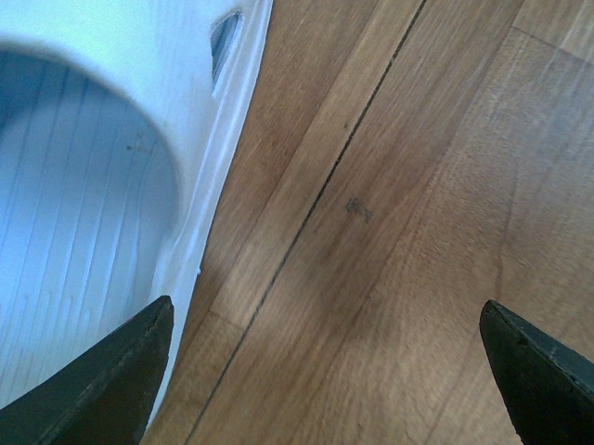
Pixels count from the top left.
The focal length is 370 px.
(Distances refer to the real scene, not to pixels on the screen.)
Query: What distance is there between the point at (303, 121) and the point at (329, 214)? Reply in plain English.
Result: The Euclidean distance from the point at (303, 121) to the point at (329, 214) measures 38mm.
Query: distance the point at (312, 105) and the point at (254, 210)
Reply in plain English.
Result: Taking depth into account, the point at (312, 105) and the point at (254, 210) are 48mm apart.
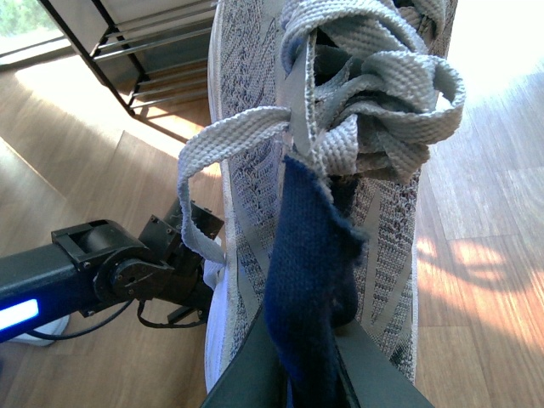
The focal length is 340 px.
Query: What distance is there between the point at (47, 130) and the point at (387, 123)? Reply in plain English.
Result: The Euclidean distance from the point at (47, 130) to the point at (387, 123) measures 1232mm.
Query: distance the point at (446, 217) and the point at (16, 314)
Reply in plain English.
Result: Taking depth into account, the point at (446, 217) and the point at (16, 314) are 632mm apart.
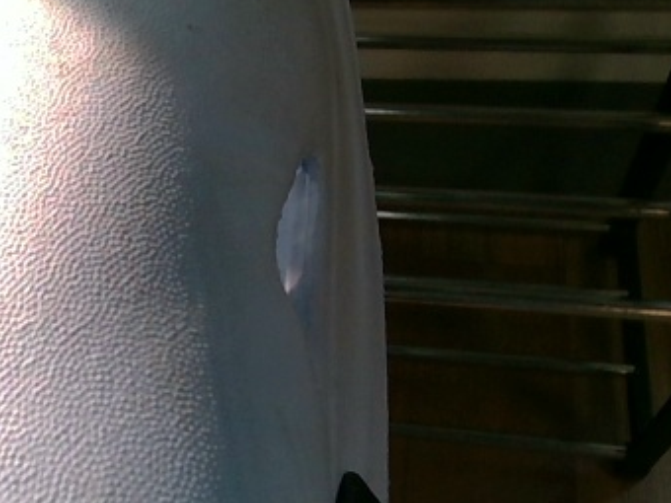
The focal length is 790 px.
Query: What distance is there between the point at (162, 476) and the point at (150, 125)? Reply in plain English.
Result: The Euclidean distance from the point at (162, 476) to the point at (150, 125) measures 35mm.
Query: distance the point at (216, 241) and the point at (54, 415)
Reply in plain English.
Result: Taking depth into account, the point at (216, 241) and the point at (54, 415) are 24mm apart.
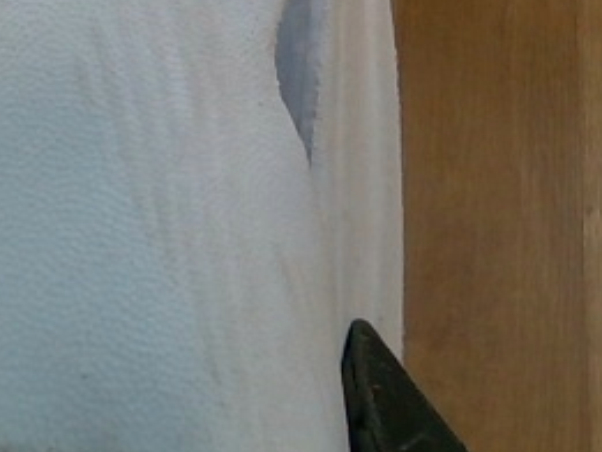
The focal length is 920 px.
Query: What distance is there between the point at (335, 437) and the point at (508, 360)? Reply in plain English.
Result: The Euclidean distance from the point at (335, 437) to the point at (508, 360) measures 444mm.
Query: distance the point at (545, 395) and the point at (95, 181)
Reply in plain English.
Result: Taking depth into account, the point at (545, 395) and the point at (95, 181) are 456mm apart.
